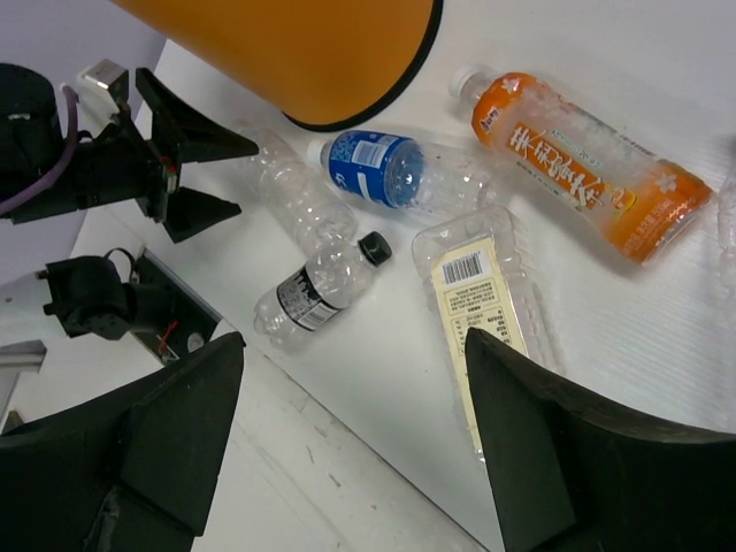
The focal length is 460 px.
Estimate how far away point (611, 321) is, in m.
0.341
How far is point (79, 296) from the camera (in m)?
0.484
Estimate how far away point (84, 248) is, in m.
0.754
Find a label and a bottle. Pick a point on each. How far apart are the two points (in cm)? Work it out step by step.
Label: pixel (300, 299), depth ≈ 42.8 cm
Bottle: pixel (637, 198), depth ≈ 28.6 cm
Difference across the image ≈ 24.6 cm
Depth difference = 42.8 - 28.6 = 14.2 cm
Straight-line distance = √(difference across the image² + depth difference²) = √(24.6² + 14.2²) = 28.4 cm
